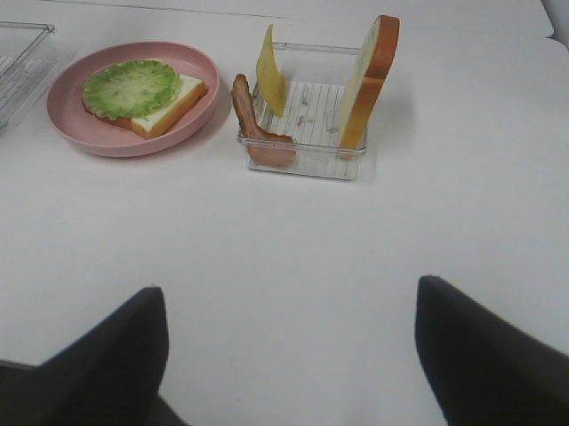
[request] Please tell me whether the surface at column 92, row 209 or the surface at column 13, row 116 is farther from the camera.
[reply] the surface at column 13, row 116
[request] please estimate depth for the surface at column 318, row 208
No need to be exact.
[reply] 0.45 m
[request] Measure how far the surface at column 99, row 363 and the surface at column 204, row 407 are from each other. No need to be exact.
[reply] 0.28 m
